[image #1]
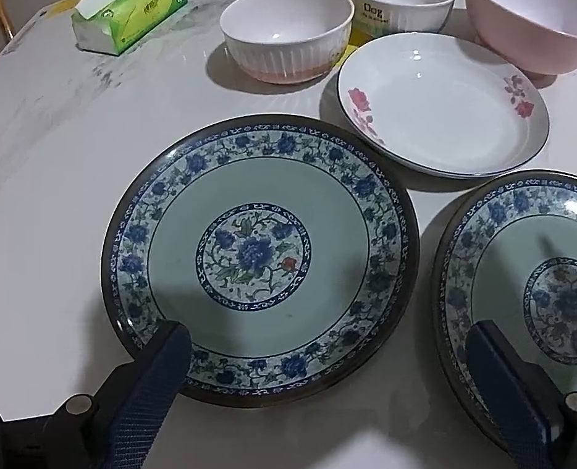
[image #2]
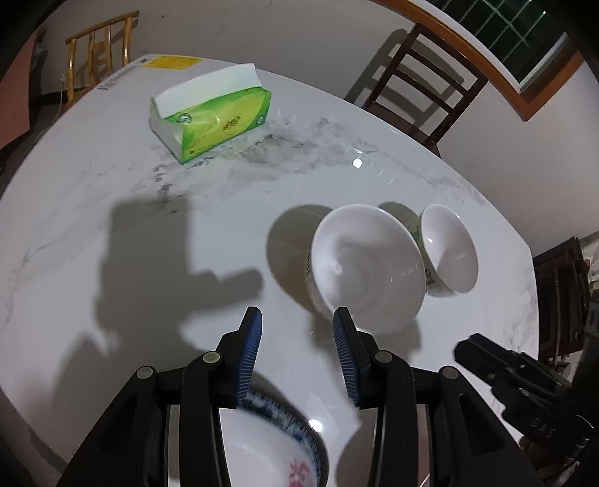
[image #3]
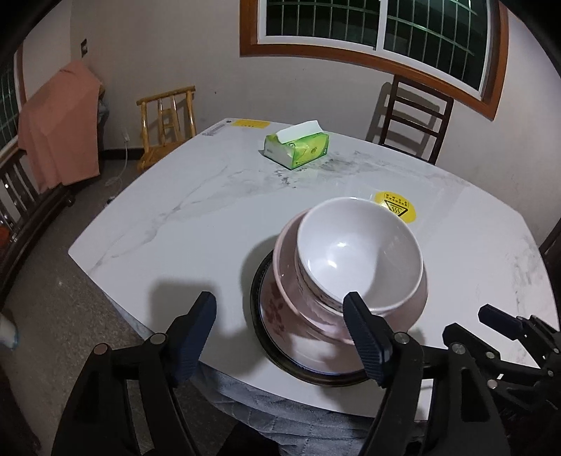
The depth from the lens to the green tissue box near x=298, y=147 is 0.434 meters.
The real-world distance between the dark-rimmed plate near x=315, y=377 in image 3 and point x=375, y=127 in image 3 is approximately 1.242 meters.
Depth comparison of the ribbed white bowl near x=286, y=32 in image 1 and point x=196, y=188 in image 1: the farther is the ribbed white bowl near x=286, y=32 in image 1.
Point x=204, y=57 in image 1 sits 0.358 meters from the camera.
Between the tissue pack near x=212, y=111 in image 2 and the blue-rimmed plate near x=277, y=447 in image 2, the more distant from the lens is the tissue pack.
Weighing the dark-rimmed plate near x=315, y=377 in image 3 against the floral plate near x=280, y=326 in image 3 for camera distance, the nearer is the dark-rimmed plate.
